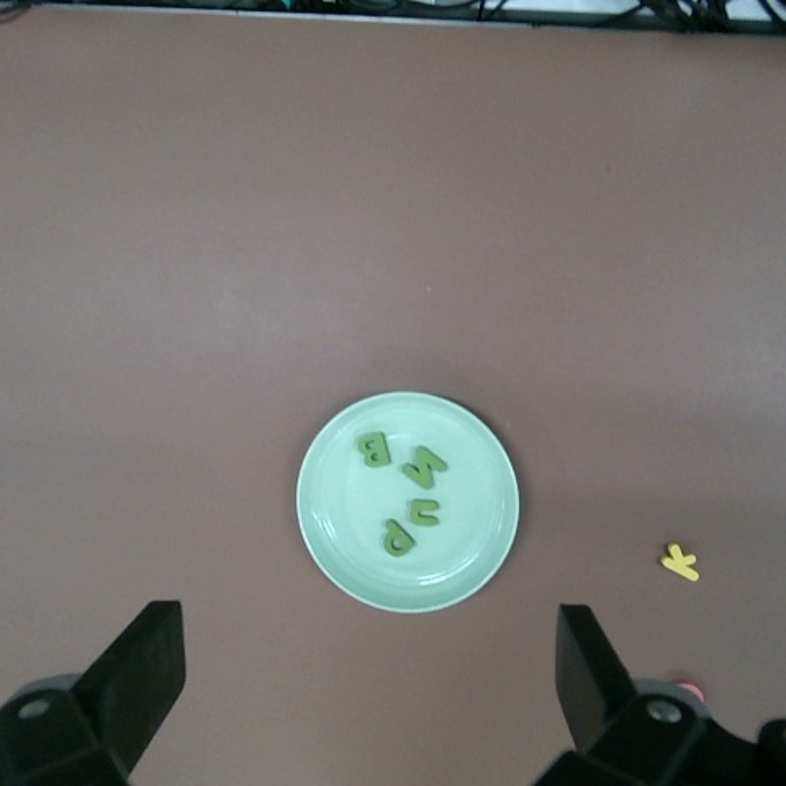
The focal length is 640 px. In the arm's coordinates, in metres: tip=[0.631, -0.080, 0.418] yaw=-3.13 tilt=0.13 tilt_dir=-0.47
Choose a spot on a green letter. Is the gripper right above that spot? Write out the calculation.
Green letter: at (428, 459)
Going straight down, the gripper lands at: (450, 453)
Offset right in the picture ~ -0.020 m
Offset up in the picture ~ -0.005 m
Picture right, in the arm's axes = (cos(yaw), sin(yaw)) = (cos(-3.13), sin(-3.13)) = (-1.000, -0.012)
Picture up, in the arm's axes = (-sin(yaw), cos(yaw)) = (0.012, -1.000)
Move = offset right * picture right + offset up * picture up = -0.020 * (-1.000, -0.012) + (-0.005) * (0.012, -1.000) = (0.020, 0.005) m
Target = tip + move = (0.631, -0.080) + (0.020, 0.005) = (0.651, -0.075) m
Distance to move = sqrt(0.020**2 + 0.005**2) = 0.021 m
Lined up (within 0.02 m)? 0.021 >= 0.02, so no
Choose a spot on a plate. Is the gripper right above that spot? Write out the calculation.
Plate: at (406, 495)
Going straight down, the gripper lands at: (450, 453)
Offset right in the picture ~ -0.041 m
Offset up in the picture ~ -0.040 m
Picture right, in the arm's axes = (cos(yaw), sin(yaw)) = (cos(-3.13), sin(-3.13)) = (-1.000, -0.012)
Picture up, in the arm's axes = (-sin(yaw), cos(yaw)) = (0.012, -1.000)
Move = offset right * picture right + offset up * picture up = -0.041 * (-1.000, -0.012) + (-0.040) * (0.012, -1.000) = (0.041, 0.040) m
Target = tip + move = (0.631, -0.080) + (0.041, 0.040) = (0.672, -0.040) m
Distance to move = sqrt(0.041**2 + 0.040**2) = 0.057 m
Lined up (within 0.02 m)? 0.057 >= 0.02, so no
